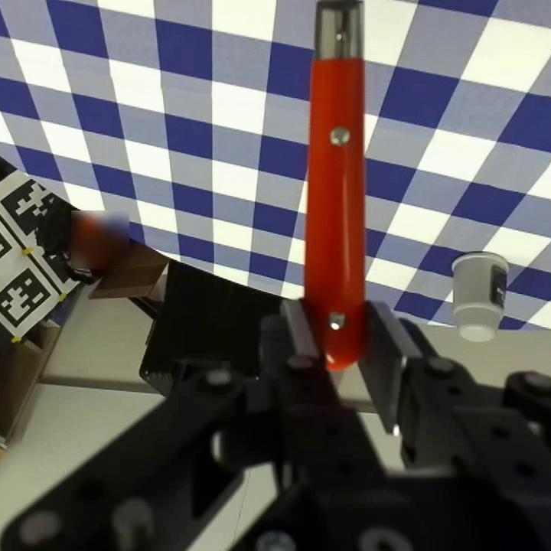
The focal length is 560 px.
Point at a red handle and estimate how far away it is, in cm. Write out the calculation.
Pixel: (334, 216)
Edges: (308, 185), (363, 185)
Span in pixels = 363 - 308 = 55 px
Real span: about 1.5 cm
Depth = focal length * real span / span in pixels = 560 * 1.5 / 55 = 15.3 cm
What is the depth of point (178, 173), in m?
0.520
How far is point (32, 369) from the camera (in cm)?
248.1
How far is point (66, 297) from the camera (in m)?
2.480
